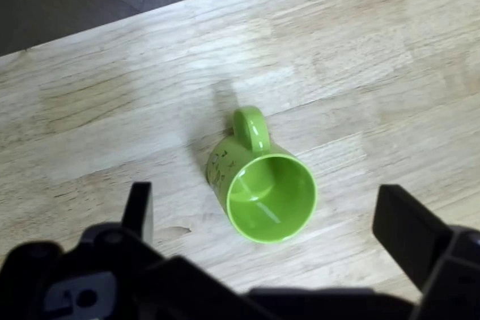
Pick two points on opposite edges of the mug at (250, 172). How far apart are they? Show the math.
True span ≈ 11.9 cm
Endpoints: (222, 139), (298, 231)
Apparent span = √((298 − 222)² + (231 − 139)²) = 119 px
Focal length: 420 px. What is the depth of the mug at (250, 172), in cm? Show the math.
Depth = focal length × true span ÷ apparent span = 420 × 11.9 ÷ 119 = 42.0 cm
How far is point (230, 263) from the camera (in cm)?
49.2
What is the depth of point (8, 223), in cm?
44.3
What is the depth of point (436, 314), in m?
0.079
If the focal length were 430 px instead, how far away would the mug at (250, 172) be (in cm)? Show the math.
Depth = focal length × true span ÷ apparent span = 430 × 11.9 ÷ 119 = 43.0 cm
